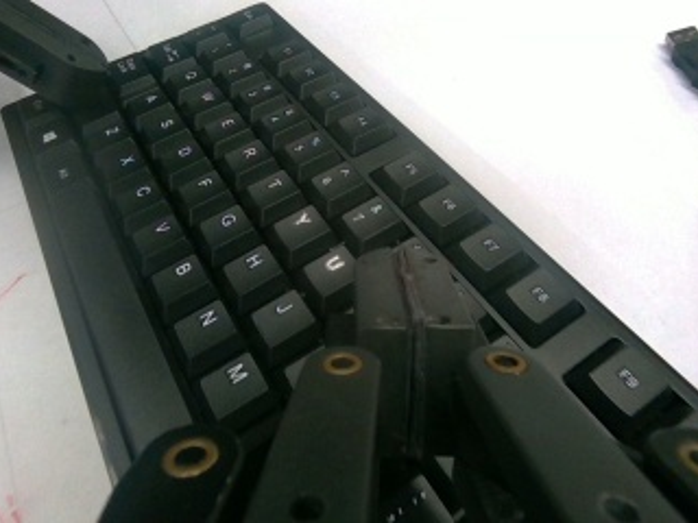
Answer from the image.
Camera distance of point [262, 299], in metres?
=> Around 0.133 metres.
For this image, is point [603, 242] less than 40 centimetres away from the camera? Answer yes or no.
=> Yes
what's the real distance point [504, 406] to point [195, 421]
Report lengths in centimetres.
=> The distance is about 8.2 centimetres.
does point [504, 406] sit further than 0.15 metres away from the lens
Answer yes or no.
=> No
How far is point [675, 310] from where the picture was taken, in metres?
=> It's about 0.146 metres away.
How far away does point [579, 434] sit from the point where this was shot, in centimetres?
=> The camera is 5.6 centimetres from point [579, 434].
